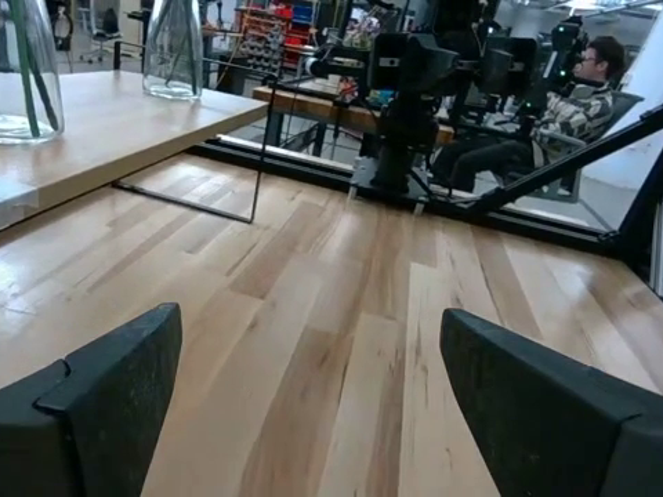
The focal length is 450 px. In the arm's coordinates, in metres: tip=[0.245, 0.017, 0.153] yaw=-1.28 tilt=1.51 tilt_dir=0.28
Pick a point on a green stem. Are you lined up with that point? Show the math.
Green stem: pixel (28, 91)
Going straight down, the gripper lands: below the image
Gap right in the image ≈ -0.154 m
Gap up in the image ≈ 0.167 m
Image right, in the arm's axes = (cos(yaw), sin(yaw)) = (cos(-1.28), sin(-1.28)) = (0.287, -0.958)
Image up, in the arm's axes = (-sin(yaw), cos(yaw)) = (0.958, 0.287)
Move = gap right × image right + gap up × image up = -0.154 × (0.287, -0.958) + 0.167 × (0.958, 0.287) = (0.116, 0.195) m
Target = tip + move = (0.245, 0.017) + (0.116, 0.195) = (0.361, 0.212) m
Distance to move = √(0.116² + 0.195²) = 0.227 m
Lined up (within 0.02 m)? 0.227 ≥ 0.02, so no
